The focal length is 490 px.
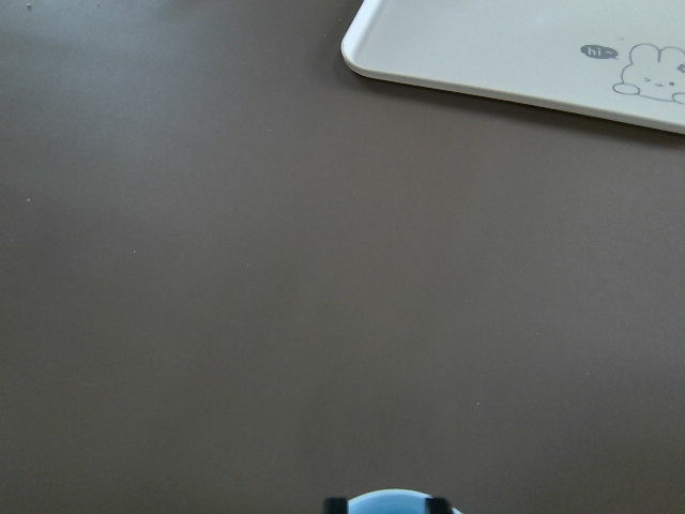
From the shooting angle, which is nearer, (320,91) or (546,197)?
(546,197)

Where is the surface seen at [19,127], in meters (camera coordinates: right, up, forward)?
(-0.280, 0.110, 0.426)

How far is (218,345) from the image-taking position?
0.306 meters

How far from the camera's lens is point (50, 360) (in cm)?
31.2

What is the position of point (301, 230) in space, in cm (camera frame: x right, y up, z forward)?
(-3.0, 1.7, 34.3)

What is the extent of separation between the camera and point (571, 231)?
1.055 ft

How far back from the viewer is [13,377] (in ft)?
1.014

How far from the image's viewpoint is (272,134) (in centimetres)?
39.2

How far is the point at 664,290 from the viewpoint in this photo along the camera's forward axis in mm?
295

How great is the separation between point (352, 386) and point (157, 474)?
0.385 feet

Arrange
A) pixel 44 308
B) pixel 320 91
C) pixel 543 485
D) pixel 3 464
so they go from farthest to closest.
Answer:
pixel 320 91 → pixel 44 308 → pixel 3 464 → pixel 543 485

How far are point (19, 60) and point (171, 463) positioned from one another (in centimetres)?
42.4

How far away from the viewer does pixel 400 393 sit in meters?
0.281

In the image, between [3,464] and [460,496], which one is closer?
[460,496]

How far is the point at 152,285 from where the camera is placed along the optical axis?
0.333 m

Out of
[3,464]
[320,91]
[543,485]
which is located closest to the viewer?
[543,485]

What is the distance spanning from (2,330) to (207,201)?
0.519 ft

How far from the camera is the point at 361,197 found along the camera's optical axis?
0.352 m

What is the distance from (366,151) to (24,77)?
340mm

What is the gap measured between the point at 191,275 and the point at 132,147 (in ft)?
0.455

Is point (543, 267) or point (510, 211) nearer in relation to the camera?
point (543, 267)

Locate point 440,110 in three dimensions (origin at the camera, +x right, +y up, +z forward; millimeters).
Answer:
(75, 113, 386)

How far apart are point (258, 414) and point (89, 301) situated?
14.4 cm
